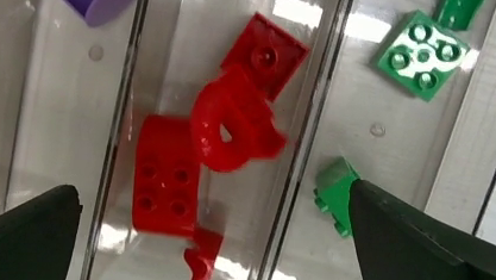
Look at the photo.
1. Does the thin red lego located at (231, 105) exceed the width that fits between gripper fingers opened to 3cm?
Yes.
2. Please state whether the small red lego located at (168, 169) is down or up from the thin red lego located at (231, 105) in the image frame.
Down.
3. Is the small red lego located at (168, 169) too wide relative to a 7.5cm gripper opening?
No.
